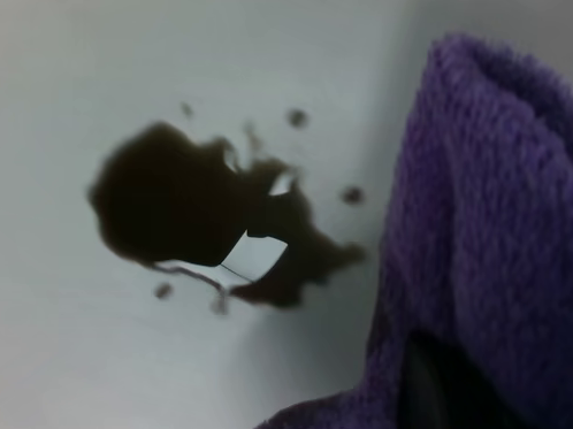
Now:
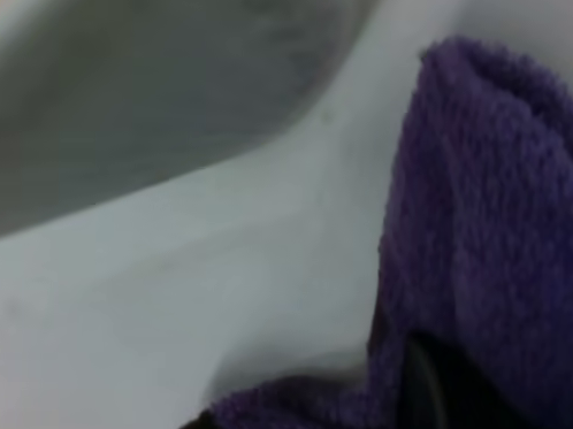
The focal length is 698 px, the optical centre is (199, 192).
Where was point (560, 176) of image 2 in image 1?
moved
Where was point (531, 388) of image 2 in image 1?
on the gripper
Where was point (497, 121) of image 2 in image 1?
moved
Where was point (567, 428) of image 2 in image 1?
on the gripper
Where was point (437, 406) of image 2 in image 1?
on the gripper
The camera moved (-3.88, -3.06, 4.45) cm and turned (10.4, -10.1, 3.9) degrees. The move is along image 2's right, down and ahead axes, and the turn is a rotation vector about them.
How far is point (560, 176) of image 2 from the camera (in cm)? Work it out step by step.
Same point in image 1: it moved, so can't triangulate
Depth ≈ 9.9 cm
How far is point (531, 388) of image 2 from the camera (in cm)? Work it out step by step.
Same point in image 1: it moves with the camera, so can't triangulate
Depth ≈ 9.8 cm
